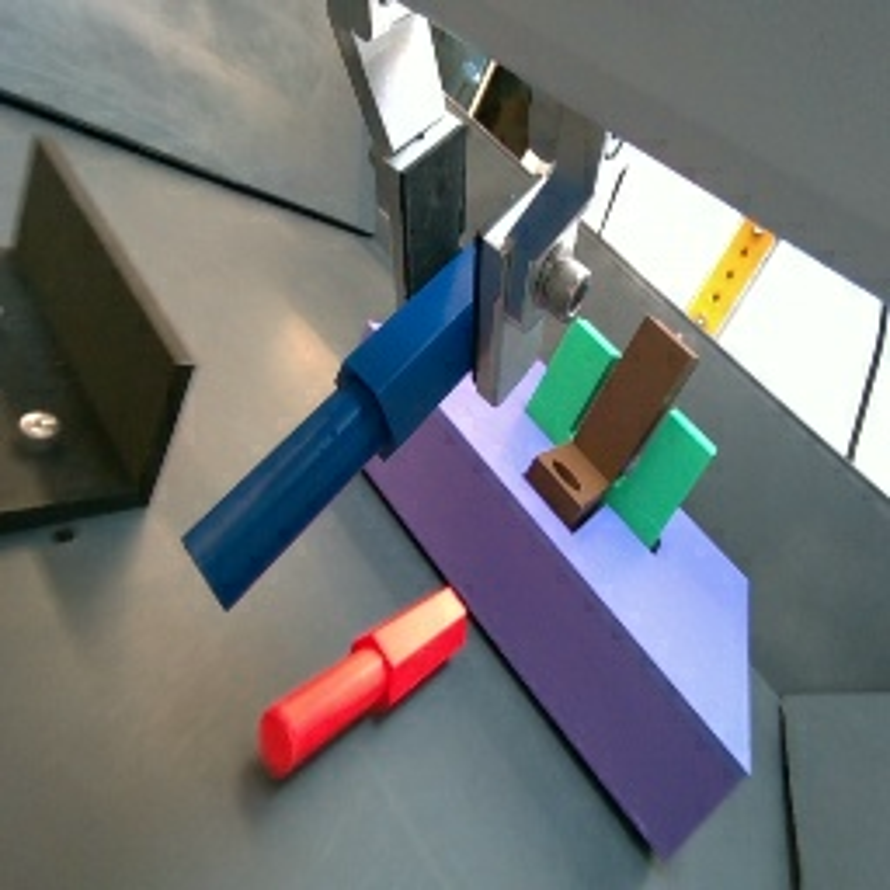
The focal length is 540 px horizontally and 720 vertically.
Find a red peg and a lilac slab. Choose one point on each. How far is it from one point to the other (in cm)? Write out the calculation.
Red peg: at (401, 655), depth ≈ 19.5 cm
Lilac slab: at (637, 655), depth ≈ 23.0 cm
Difference across the image ≈ 9.9 cm
Depth difference = 23.0 - 19.5 = 3.5 cm
Straight-line distance = √(difference across the image² + depth difference²) = √(9.9² + 3.5²) = 10.5 cm
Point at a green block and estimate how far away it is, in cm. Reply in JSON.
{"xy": [582, 359], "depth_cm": 33.3}
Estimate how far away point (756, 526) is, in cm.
47.1
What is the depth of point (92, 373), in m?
0.202
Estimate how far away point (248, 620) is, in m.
0.193
